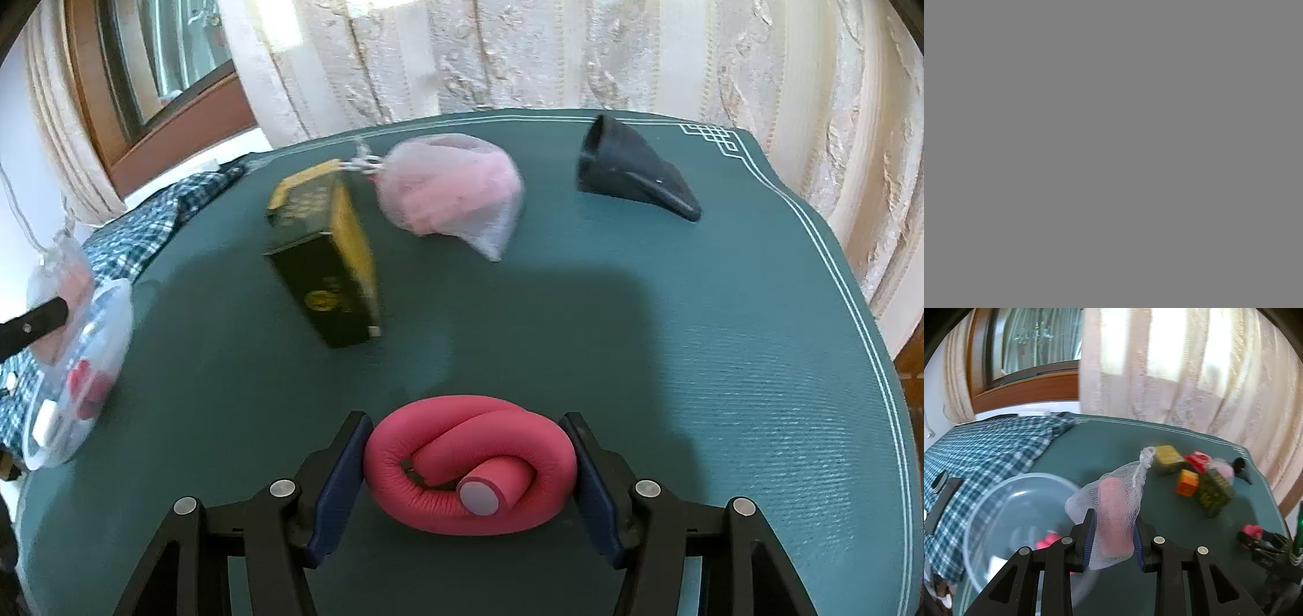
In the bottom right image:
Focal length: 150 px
Quick one: the red packet at (1199, 459) or the spot at pixel (1043, 479), which is farther out from the camera? Answer in a sentence.
Answer:
The more distant is the red packet at (1199, 459).
Judging from the image, how far is the red packet at (1199, 459) from the orange block at (1187, 483)? Tell me briefly.
Answer:
Approximately 10.7 cm.
Depth comparison between the yellow-topped box at (1169, 458) and the orange block at (1187, 483): which is farther? Answer in a sentence.
Answer:
The yellow-topped box, it's more distant.
Estimate depth: the spot at pixel (1168, 443). Tell me briefly.
Answer:
40.4 cm or so.
Along the viewing direction, how far away is the spot at pixel (1080, 509)? Tell me briefly.
Answer:
Maybe 13.1 cm.
